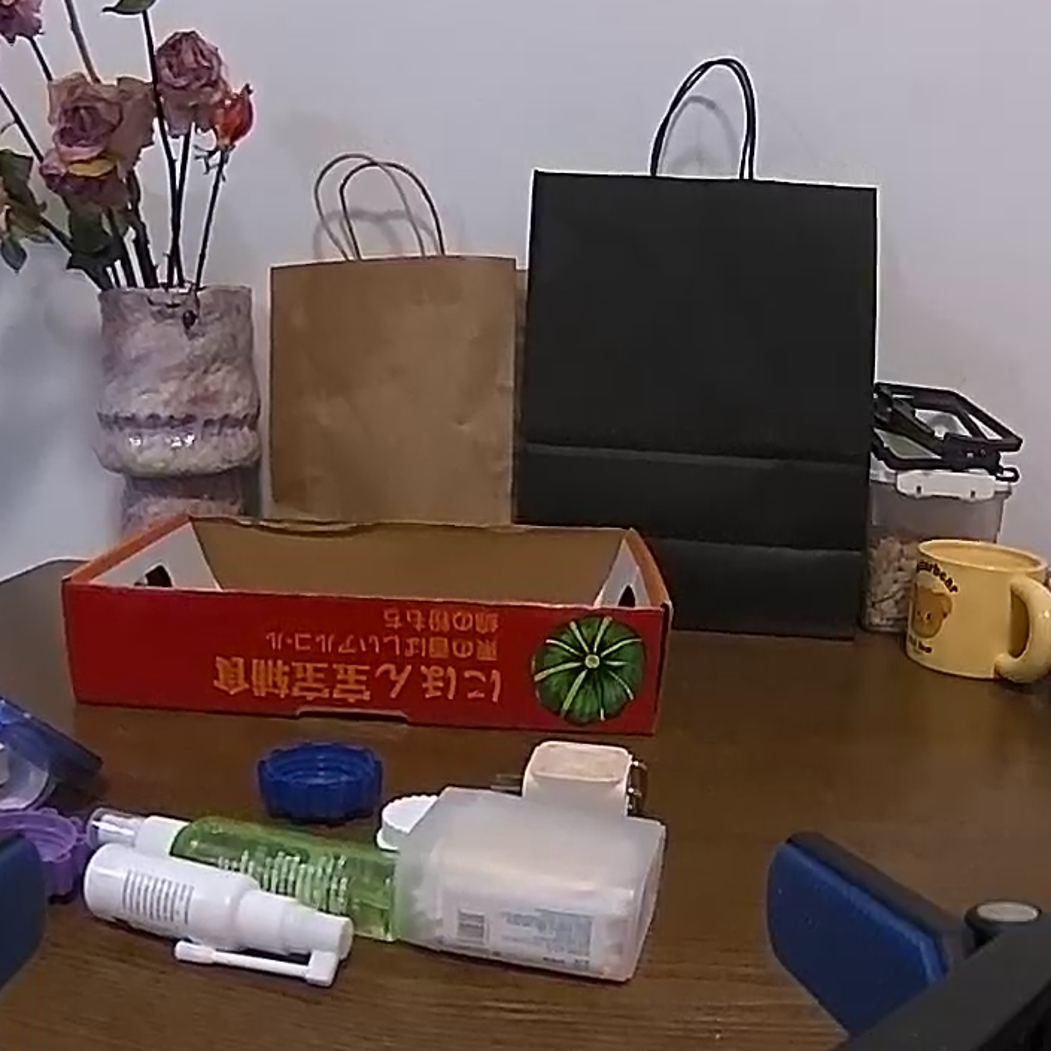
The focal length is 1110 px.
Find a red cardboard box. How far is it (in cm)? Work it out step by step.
Pixel: (363, 658)
Opposite edges: (61, 613), (667, 634)
Span in pixels = √((667 − 61)² + (634 − 613)²) = 606 px
Real span ≈ 32.7 cm
Depth = focal length × real span / span in pixels = 1110 × 32.7 / 606 = 59.9 cm
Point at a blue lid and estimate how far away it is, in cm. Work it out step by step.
Pixel: (318, 780)
Opposite edges: (255, 783), (383, 783)
Span in pixels = 383 − 255 = 128 px
Real span ≈ 5.5 cm
Depth = focal length × real span / span in pixels = 1110 × 5.5 / 128 = 47.7 cm
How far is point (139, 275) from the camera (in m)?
0.830
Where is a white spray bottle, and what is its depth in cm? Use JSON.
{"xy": [204, 896], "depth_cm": 35.8}
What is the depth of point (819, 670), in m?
0.684
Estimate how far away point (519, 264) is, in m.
0.871
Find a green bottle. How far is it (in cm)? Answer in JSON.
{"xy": [289, 860], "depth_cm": 38.0}
